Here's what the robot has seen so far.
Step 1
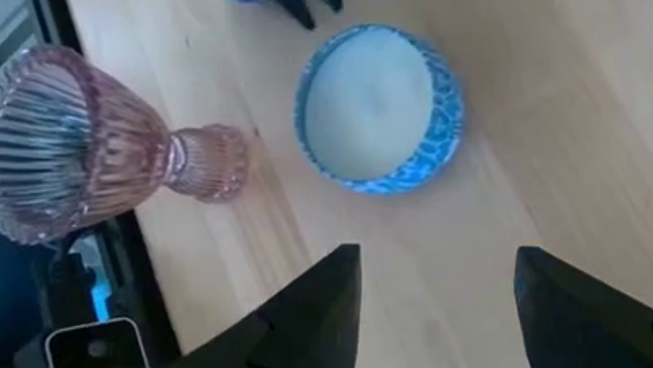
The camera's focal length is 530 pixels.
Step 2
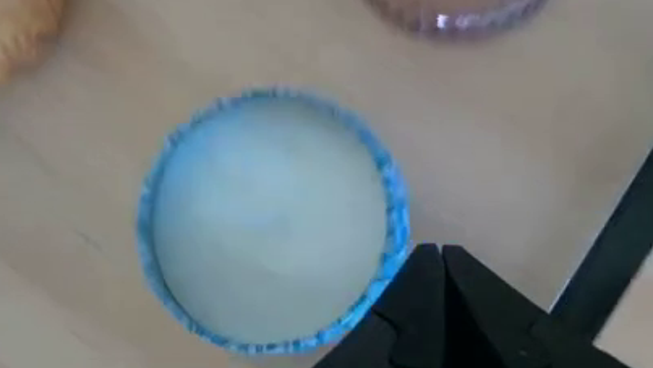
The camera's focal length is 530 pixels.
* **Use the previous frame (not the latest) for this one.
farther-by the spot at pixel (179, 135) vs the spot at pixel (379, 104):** 2.1 inches.
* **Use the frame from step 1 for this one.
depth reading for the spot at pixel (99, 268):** 11.6 inches.
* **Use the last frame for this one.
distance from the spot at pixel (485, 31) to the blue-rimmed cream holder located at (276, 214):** 3.2 inches.
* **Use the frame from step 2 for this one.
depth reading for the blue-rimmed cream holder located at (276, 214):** 5.0 inches.
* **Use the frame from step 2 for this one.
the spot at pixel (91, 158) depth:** 6.6 inches.
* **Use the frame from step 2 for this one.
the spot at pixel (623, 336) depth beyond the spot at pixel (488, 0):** 4.9 inches.
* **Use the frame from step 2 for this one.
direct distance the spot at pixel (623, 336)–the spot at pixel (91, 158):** 10.4 inches.
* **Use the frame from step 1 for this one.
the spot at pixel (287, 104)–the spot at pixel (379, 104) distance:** 2.9 inches.
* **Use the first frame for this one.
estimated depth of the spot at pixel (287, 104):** 9.8 inches.
